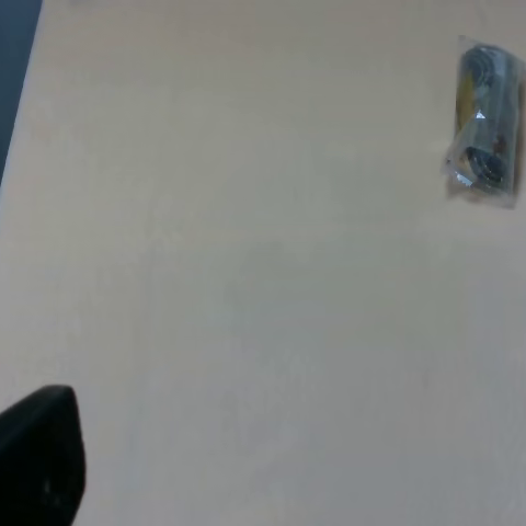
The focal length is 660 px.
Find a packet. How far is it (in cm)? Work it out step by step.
Position in the image: (487, 123)
Edge pixels: (477, 198), (499, 48)
Size in the image = sqrt((499 - 477)**2 + (198 - 48)**2) = 152 px
True size ~ 10.4 cm
Distance = focal length * true size / size in the image = 660 * 10.4 / 152 = 45.2 cm
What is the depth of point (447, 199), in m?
0.438
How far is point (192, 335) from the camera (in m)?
0.394
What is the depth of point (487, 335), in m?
0.394
